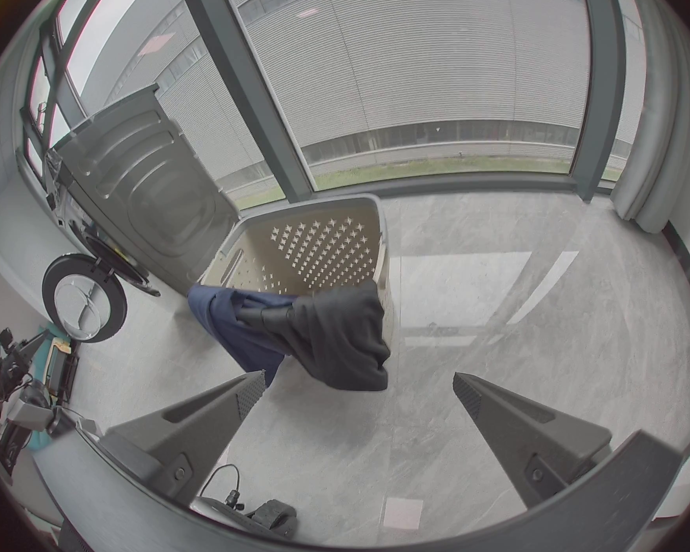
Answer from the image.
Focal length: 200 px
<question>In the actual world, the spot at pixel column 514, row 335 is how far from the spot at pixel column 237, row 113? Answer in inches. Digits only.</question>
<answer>54.6</answer>
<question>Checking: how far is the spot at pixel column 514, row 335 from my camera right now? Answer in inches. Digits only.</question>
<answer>17.5</answer>
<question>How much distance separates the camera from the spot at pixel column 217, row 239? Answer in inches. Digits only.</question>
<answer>26.3</answer>
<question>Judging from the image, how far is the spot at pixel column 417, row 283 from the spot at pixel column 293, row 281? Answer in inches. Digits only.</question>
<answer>16.1</answer>
